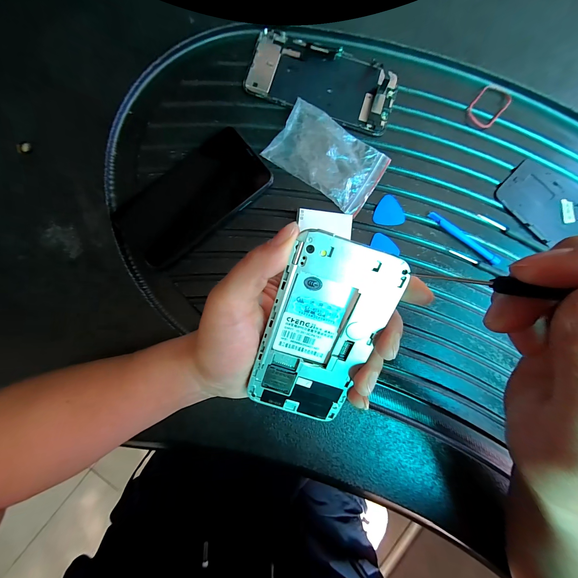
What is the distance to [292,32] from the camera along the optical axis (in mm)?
265

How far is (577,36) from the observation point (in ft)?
0.906

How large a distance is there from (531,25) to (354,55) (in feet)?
0.631

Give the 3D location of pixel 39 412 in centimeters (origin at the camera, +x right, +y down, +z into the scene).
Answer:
(-16.3, 8.1, 17.0)

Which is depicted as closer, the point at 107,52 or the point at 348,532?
the point at 107,52

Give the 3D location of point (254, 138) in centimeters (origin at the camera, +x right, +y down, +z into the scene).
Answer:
(-3.4, -14.8, 25.5)

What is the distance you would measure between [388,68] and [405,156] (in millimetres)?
93

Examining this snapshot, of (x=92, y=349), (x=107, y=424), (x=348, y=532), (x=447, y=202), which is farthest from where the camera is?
(x=348, y=532)

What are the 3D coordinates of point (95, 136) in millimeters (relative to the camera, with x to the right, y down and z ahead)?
(-185, -145, 248)

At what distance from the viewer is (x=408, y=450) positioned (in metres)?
0.242

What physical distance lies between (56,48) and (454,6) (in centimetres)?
41.0

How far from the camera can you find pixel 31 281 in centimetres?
23.5

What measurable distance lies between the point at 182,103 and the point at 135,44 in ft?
0.246

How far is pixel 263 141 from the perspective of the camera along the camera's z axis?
0.840ft

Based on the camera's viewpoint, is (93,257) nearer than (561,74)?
Yes

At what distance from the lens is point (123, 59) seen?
0.838 ft

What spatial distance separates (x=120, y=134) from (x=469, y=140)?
13.90 inches

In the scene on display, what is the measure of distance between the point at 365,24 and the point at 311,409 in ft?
1.220

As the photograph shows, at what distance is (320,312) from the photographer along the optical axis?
0.482 feet

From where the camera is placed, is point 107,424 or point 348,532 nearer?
point 107,424

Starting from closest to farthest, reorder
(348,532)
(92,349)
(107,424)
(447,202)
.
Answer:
(107,424), (92,349), (447,202), (348,532)

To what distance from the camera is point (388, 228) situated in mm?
258

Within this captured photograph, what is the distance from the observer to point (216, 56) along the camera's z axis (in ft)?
0.865
